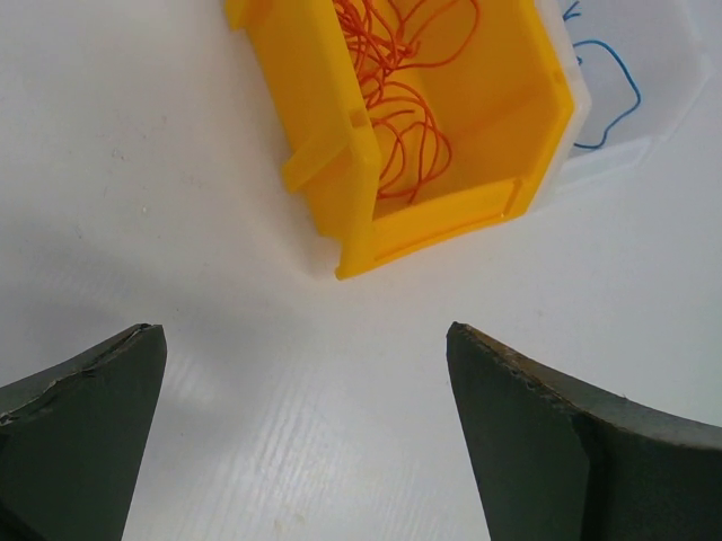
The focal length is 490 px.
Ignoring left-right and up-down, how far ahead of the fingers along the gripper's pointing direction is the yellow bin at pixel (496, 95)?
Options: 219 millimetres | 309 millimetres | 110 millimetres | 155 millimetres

155 millimetres

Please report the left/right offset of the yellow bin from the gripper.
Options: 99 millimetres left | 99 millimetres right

99 millimetres right

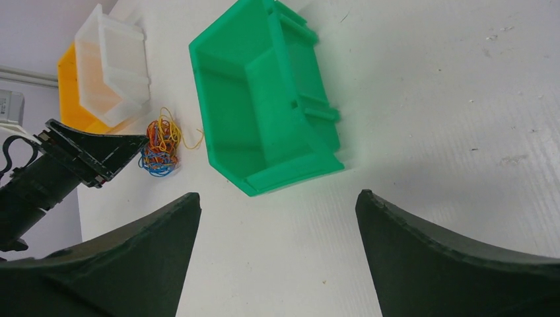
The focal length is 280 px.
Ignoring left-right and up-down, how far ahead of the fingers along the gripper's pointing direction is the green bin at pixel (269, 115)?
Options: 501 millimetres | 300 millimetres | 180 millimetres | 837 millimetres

180 millimetres

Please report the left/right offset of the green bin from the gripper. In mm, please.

10 millimetres left

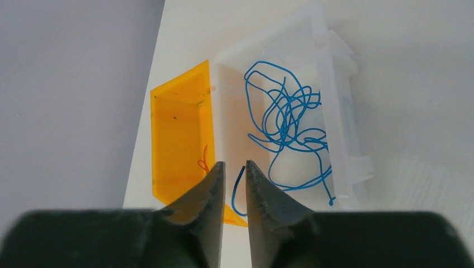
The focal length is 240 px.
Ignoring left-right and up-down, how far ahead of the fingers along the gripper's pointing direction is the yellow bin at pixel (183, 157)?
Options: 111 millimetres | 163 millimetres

111 millimetres

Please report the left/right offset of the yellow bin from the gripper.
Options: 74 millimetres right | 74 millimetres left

74 millimetres left

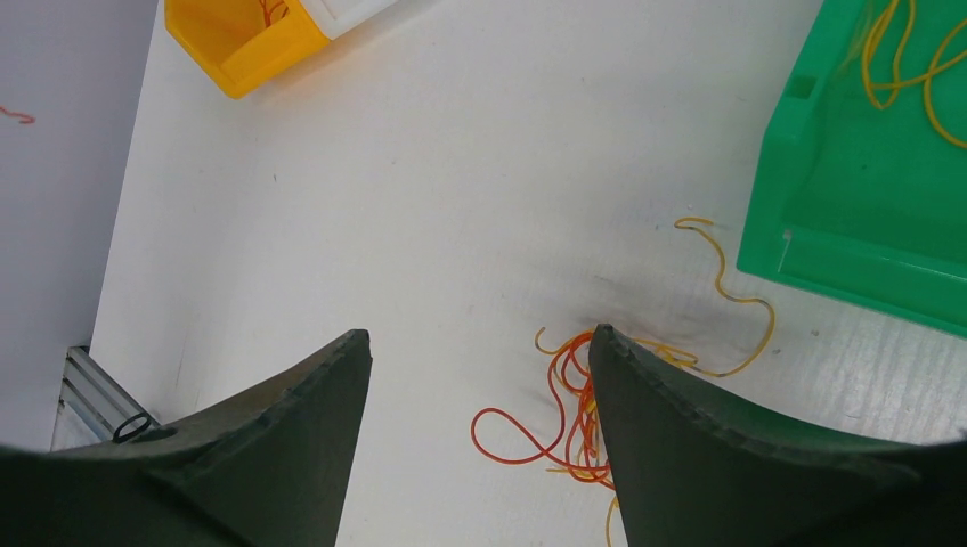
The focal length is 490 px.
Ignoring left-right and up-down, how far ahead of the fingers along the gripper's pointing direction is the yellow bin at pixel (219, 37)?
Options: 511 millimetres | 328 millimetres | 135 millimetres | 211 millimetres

328 millimetres

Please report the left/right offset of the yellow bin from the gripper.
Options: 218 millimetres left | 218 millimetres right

218 millimetres left

